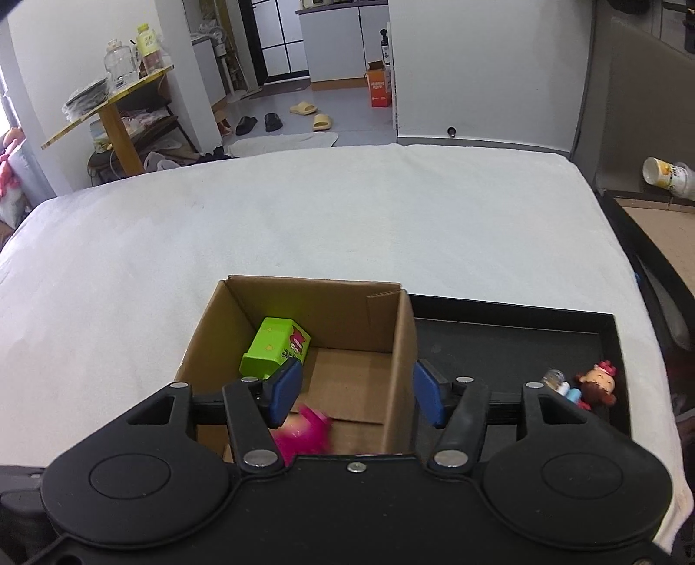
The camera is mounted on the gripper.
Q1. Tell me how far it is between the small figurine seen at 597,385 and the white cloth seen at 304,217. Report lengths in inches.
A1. approx. 16.0 inches

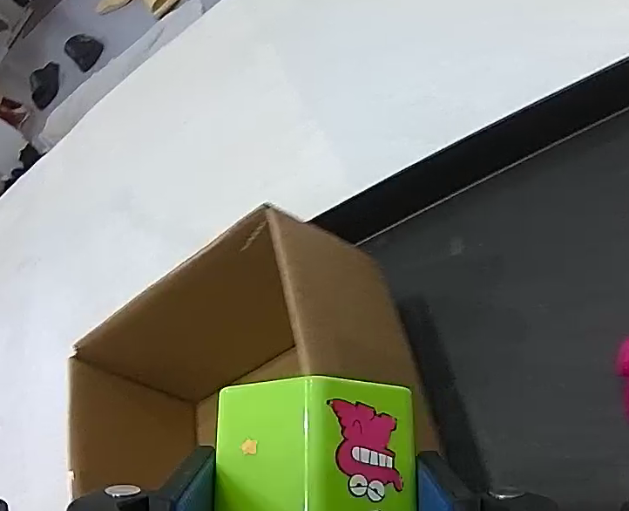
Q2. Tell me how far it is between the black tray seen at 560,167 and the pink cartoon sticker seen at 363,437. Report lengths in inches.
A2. approx. 9.2 inches

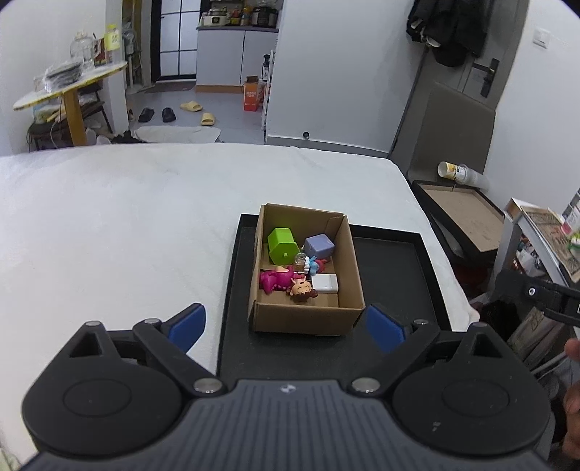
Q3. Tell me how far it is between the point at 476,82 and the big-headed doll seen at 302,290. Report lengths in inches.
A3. approx. 49.3 inches

